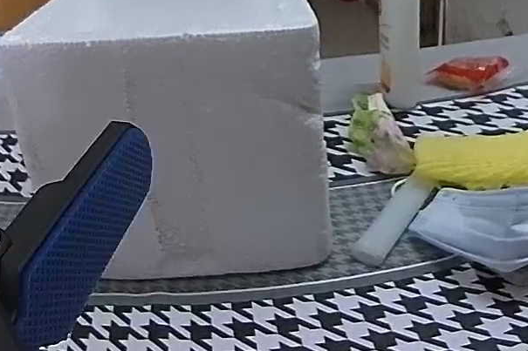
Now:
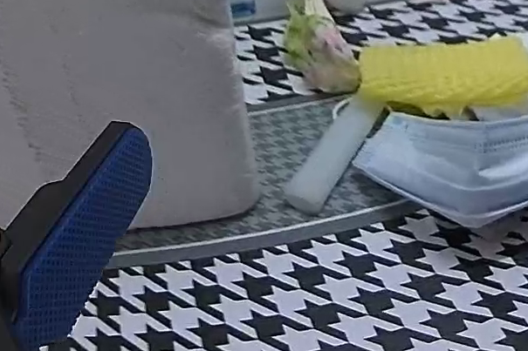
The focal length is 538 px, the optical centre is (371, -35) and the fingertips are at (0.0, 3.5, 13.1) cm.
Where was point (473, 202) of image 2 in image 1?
[506, 251]
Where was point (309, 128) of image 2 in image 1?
[371, 201]
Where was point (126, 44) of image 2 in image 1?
[241, 123]
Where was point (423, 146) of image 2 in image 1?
[467, 211]
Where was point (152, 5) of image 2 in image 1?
[267, 93]
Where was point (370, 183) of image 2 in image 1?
[423, 243]
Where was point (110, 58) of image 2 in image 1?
[227, 133]
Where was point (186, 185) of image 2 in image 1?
[273, 238]
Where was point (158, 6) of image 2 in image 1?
[271, 94]
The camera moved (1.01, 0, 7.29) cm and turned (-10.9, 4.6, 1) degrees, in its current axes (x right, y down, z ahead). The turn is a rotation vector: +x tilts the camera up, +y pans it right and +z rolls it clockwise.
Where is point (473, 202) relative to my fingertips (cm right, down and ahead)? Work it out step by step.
Same point in image 1: (506, 251)
Lens distortion: too large to triangulate
Depth ≈ 21.4 cm
Right of the camera ≈ 4.4 cm
Down from the camera ≈ 10.3 cm
From the fingertips = (right, down, depth) − fingertips = (4.4, 10.3, 21.4) − (0.0, 3.5, 13.1) = (4.4, 6.8, 8.3) cm
Between the fingers? no
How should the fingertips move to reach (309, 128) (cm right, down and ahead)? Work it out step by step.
Same point in image 1: (371, 201)
Lens distortion: too large to triangulate
Depth ≈ 32.5 cm
Right of the camera ≈ -3.9 cm
Down from the camera ≈ 10.2 cm
From the fingertips = (right, down, depth) − fingertips = (-3.9, 10.2, 32.5) − (0.0, 3.5, 13.1) = (-3.9, 6.7, 19.4) cm
Between the fingers? no
